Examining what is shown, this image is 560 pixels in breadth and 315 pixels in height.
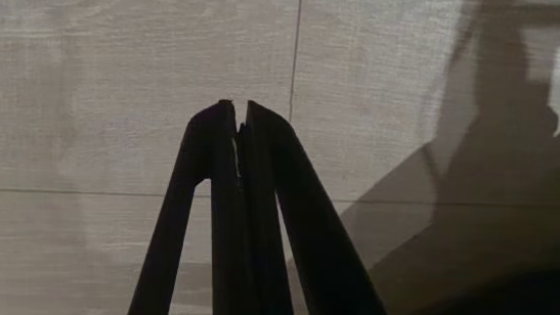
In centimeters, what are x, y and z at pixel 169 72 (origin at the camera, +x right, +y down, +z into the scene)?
(-7.3, -5.6, 43.0)

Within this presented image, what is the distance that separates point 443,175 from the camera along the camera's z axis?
485mm

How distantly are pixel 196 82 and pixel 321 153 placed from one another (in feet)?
0.330

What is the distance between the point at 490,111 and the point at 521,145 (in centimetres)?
3.5

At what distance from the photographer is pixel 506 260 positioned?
0.518 metres

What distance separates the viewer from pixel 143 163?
453mm

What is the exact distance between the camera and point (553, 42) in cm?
45.5

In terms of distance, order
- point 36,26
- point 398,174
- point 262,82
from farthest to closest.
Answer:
point 398,174 → point 262,82 → point 36,26

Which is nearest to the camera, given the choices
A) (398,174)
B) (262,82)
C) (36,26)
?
(36,26)

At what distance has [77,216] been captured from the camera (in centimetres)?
46.3

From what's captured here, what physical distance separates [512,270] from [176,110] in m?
0.277

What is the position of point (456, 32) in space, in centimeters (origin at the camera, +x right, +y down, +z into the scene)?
(10.9, -8.0, 44.4)

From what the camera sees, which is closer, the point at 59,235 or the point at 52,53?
the point at 52,53

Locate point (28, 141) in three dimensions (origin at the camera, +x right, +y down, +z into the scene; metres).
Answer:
(-0.173, -0.011, 0.437)

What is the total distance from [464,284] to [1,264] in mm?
347

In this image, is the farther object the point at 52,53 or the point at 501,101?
the point at 501,101

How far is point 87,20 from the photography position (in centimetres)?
41.0

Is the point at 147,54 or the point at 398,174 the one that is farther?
the point at 398,174

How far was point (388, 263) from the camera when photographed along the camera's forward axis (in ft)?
1.669

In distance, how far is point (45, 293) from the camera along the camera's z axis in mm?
486

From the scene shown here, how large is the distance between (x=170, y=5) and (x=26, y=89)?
0.111 metres

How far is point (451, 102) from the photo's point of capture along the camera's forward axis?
0.463 meters

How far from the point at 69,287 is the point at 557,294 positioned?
0.357 metres
